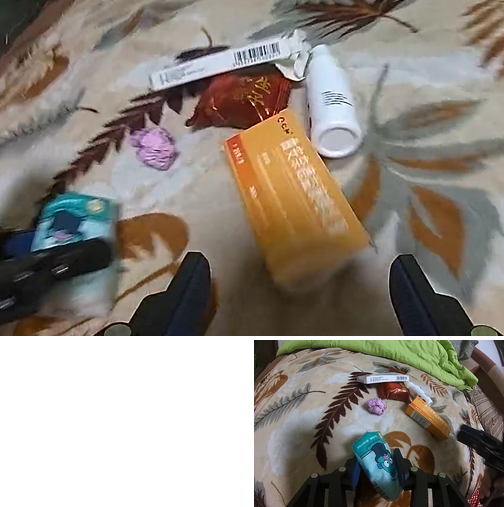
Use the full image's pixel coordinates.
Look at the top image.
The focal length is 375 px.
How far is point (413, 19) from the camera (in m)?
0.293
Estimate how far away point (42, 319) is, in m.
0.185
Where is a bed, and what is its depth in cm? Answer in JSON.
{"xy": [153, 37], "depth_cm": 34.7}
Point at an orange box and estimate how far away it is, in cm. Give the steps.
Pixel: (297, 193)
Edge pixels: (249, 226), (334, 177)
Apparent size = √((334 - 249)² + (226 - 177)²) = 98 px
Actual size ≈ 4.8 cm
Depth = focal length × actual size / apparent size = 375 × 4.8 / 98 = 18.4 cm
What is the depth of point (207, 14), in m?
0.370
